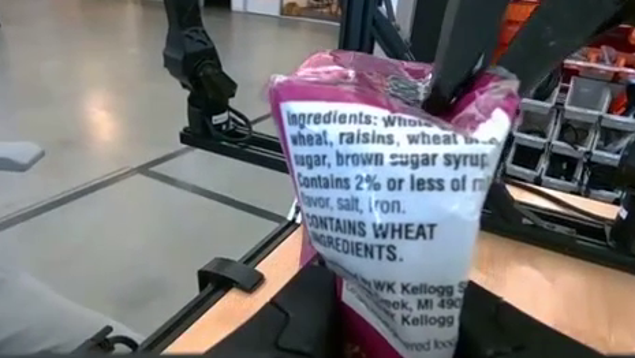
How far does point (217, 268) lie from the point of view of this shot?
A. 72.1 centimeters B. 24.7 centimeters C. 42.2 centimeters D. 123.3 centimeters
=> C
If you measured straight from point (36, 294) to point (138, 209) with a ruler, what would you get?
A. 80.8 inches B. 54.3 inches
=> B
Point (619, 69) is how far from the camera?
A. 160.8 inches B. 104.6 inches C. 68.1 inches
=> C
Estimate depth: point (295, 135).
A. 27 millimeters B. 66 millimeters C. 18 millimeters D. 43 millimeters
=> B
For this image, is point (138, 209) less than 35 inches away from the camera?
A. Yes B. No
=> B
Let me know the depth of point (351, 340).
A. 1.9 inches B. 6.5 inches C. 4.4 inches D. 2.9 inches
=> D
